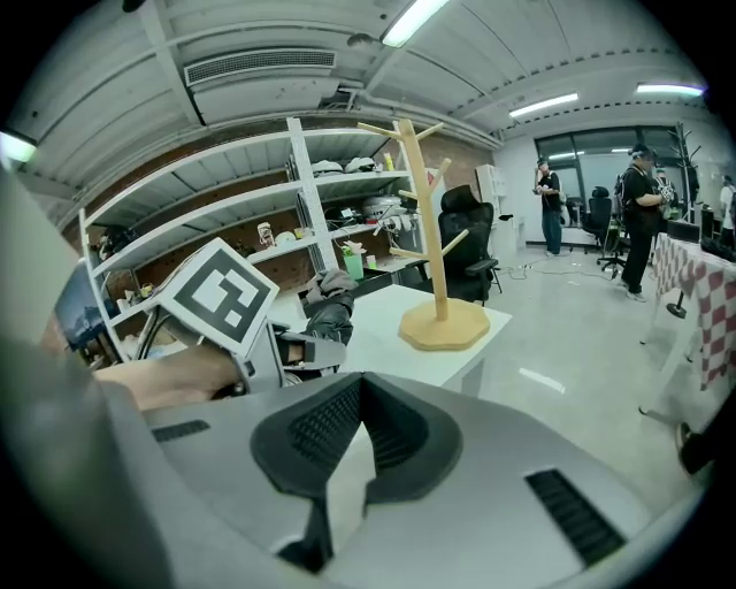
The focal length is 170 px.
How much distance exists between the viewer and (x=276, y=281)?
1727 mm

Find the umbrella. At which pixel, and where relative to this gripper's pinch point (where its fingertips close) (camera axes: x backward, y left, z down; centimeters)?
(327, 313), offset (-16.5, 5.6, -1.3)

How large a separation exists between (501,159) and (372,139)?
12.841ft

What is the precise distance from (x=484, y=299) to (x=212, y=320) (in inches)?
51.58

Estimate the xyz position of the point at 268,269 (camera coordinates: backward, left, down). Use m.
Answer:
(-1.671, 1.022, -0.195)

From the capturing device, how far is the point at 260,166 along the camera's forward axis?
1.273 m

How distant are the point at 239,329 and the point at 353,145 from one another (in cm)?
196.8

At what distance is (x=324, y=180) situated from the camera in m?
1.165

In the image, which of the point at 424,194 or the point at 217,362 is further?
the point at 424,194

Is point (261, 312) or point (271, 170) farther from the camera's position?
point (271, 170)

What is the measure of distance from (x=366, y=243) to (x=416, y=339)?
193.6 centimetres

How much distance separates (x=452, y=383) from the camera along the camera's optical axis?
0.193 m

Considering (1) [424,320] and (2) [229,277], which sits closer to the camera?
(2) [229,277]

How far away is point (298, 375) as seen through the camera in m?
0.161

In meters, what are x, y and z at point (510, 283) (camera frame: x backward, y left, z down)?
(-1.904, -1.900, -0.063)

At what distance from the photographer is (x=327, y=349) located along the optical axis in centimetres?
17.4

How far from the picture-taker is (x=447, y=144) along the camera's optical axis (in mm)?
2491

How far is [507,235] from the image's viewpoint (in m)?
2.758
